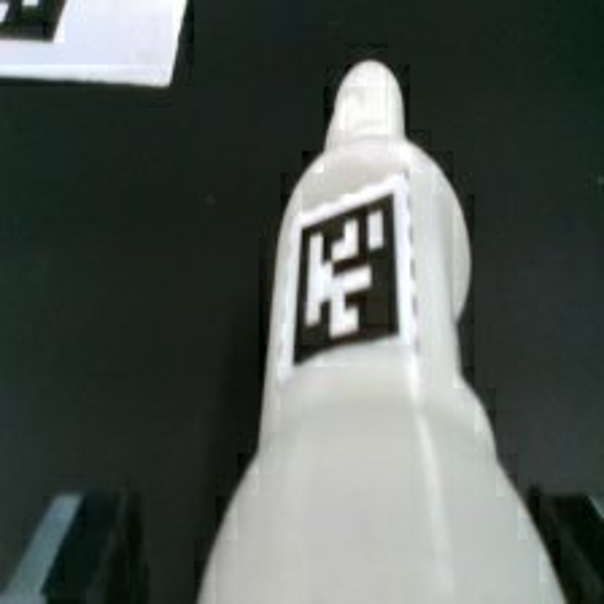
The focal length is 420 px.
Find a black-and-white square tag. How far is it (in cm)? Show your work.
Pixel: (346, 270)
Edges: (300, 279), (395, 279)
Size in the image = 395 - 300 = 95 px
True size ≈ 1.7 cm
Distance = focal length * true size / size in the image = 420 * 1.7 / 95 = 7.5 cm
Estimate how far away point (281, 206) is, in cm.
13.9
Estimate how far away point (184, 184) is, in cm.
14.4
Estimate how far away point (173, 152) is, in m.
0.148
